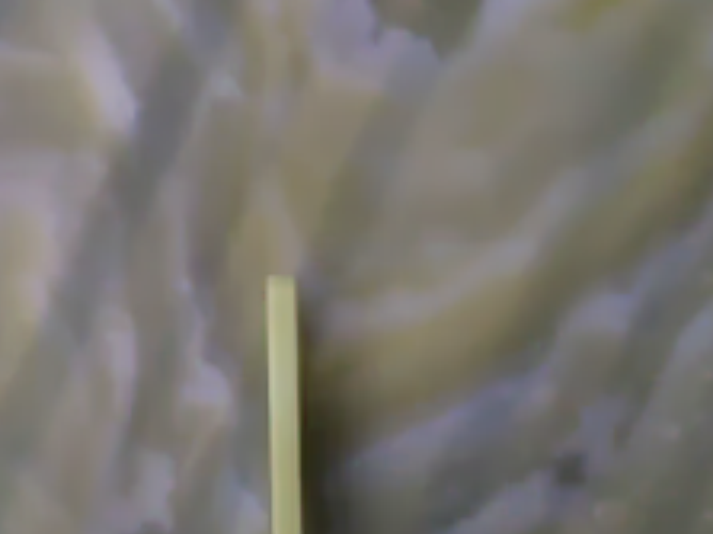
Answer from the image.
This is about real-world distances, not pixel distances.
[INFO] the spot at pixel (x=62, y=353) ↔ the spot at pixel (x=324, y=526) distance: 0.059 metres
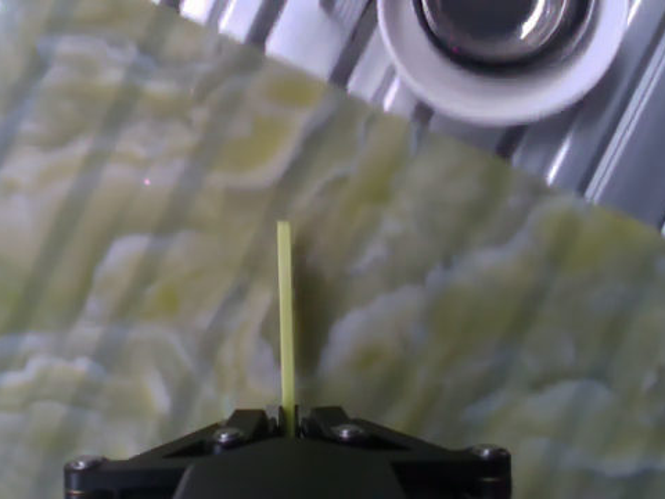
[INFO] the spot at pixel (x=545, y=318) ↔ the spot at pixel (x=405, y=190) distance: 0.082 metres
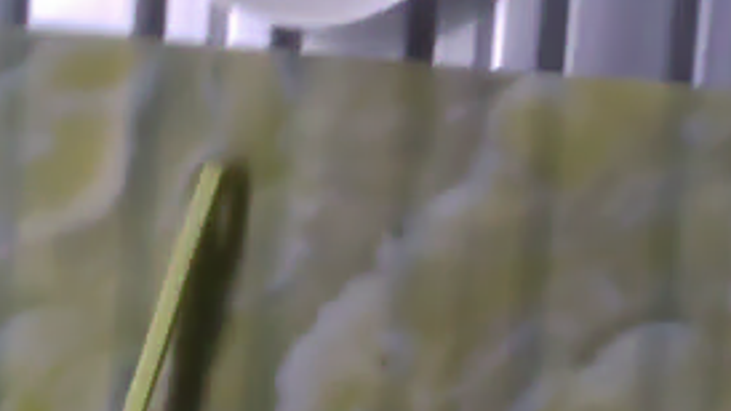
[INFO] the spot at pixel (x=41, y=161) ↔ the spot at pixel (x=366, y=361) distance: 0.111 metres
